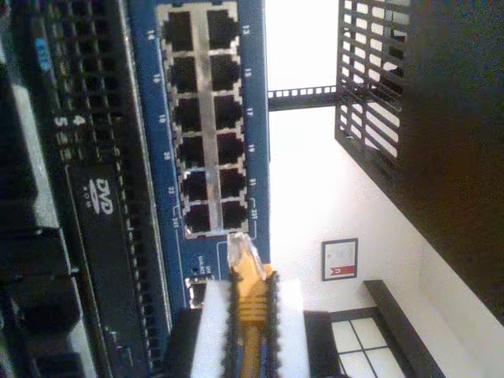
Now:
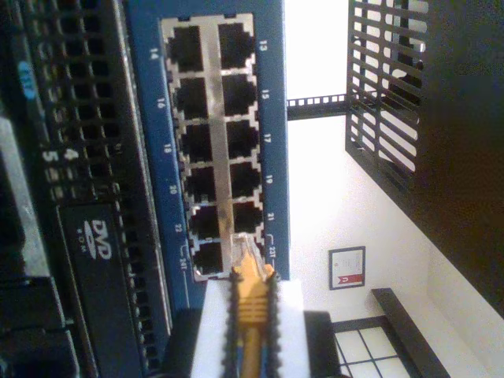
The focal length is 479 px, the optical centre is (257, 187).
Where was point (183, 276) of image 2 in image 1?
[175, 233]
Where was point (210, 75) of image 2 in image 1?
[200, 55]
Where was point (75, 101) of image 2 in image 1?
[83, 73]
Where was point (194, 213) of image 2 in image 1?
[185, 178]
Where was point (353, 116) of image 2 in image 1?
[342, 106]
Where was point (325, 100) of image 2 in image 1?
[318, 91]
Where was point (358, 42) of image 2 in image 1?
[348, 34]
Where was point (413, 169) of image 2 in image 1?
[395, 155]
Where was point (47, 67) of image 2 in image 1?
[59, 44]
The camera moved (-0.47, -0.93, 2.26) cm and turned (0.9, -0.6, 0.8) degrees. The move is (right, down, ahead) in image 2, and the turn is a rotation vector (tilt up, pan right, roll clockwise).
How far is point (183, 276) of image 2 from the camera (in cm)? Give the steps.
Match in image 1: (175, 233)
Lens distortion: small
Corrected for the turn = (175, 233) rotated by (-0.9, 0.6, -0.8) degrees = (181, 242)
Disparity in y = 242 - 276 = -34 px
Pixels from centre = 242 - 187 = 55 px
Depth = (focal length × move down - pixels from centre × move ahead) / disparity = (479 × (-0.93) - 55 × 2.26) / (-34) = (-445.47 - 124.3) / (-34) = -569.77 / (-34) = 16.8 cm
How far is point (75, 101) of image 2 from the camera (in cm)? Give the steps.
Match in image 1: (83, 73)
Lens distortion: small
Corrected for the turn = (83, 73) rotated by (-0.9, 0.6, -0.8) degrees = (88, 84)
Disparity in y = 84 - 101 = -17 px
Pixels from centre = 84 - 187 = -103 px
Depth = (focal length × move down - pixels from centre × move ahead) / disparity = (479 × (-0.93) - (-103) × 2.26) / (-17) = (-445.47 - (-232.78)) / (-17) = -212.69 / (-17) = 12.5 cm
